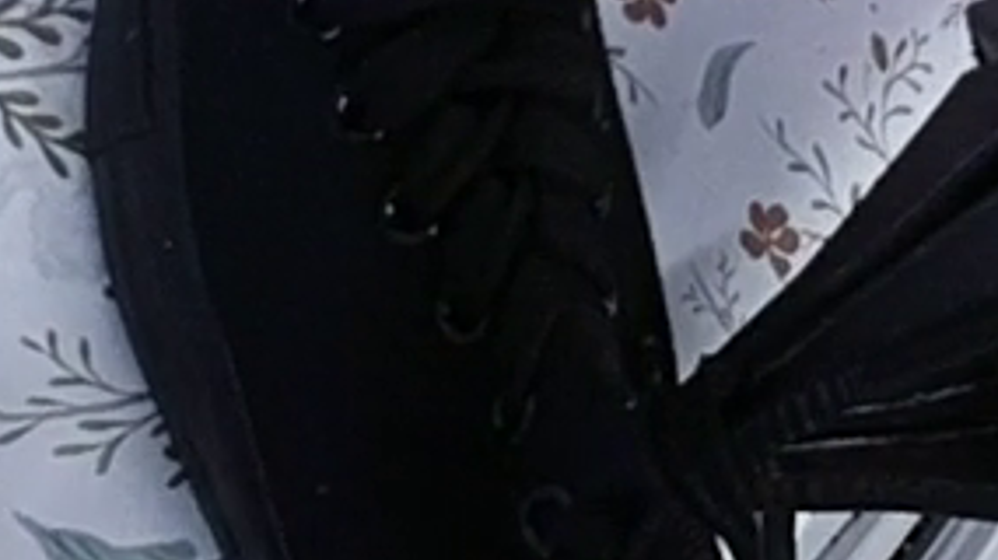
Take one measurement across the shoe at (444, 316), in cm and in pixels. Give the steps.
Physical size ≈ 8.0 cm
Opposite edges: (166, 411), (650, 247)
Size in pixels = √((650 - 166)² + (411 - 247)²) = 511 px
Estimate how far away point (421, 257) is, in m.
0.167
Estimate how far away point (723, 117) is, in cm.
27.5
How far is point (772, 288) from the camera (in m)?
0.269
